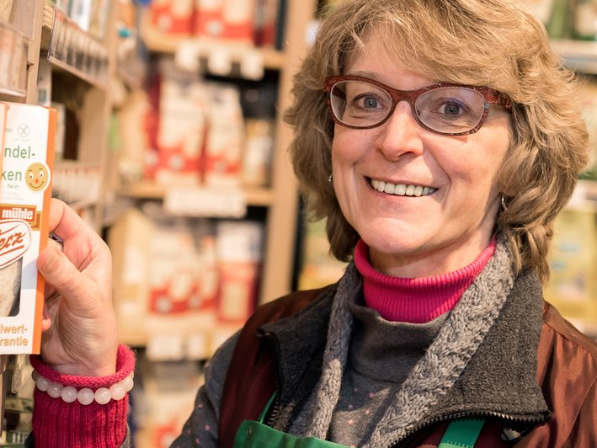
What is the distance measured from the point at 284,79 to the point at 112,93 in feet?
3.21

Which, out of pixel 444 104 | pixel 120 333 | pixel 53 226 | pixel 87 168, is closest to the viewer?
pixel 53 226

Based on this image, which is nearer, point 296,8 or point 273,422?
point 273,422

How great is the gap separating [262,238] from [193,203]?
1.32ft

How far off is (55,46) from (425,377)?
752 mm

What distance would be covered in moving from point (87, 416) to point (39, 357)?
11 centimetres

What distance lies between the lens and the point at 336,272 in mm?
3060

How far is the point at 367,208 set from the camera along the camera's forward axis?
1.50 metres

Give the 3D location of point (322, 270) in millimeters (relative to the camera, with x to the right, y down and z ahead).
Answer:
(87, 166, 3072)

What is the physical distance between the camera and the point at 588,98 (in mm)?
3071

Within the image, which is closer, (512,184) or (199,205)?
(512,184)

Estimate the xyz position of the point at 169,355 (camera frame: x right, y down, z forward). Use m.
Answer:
(-0.43, 0.44, 2.89)

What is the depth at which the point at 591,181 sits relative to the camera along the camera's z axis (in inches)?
122

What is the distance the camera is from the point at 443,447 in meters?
1.28

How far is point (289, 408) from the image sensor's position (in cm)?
148

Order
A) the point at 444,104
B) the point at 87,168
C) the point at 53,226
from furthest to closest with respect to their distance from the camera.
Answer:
1. the point at 87,168
2. the point at 444,104
3. the point at 53,226

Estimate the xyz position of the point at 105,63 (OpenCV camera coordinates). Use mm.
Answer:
(-443, -369, 1977)

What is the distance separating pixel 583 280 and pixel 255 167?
126 cm

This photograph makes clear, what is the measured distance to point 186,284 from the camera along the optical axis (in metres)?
3.06

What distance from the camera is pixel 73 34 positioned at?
143cm

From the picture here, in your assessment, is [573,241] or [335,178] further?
[573,241]

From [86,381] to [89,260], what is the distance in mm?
175

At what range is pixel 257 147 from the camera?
317cm
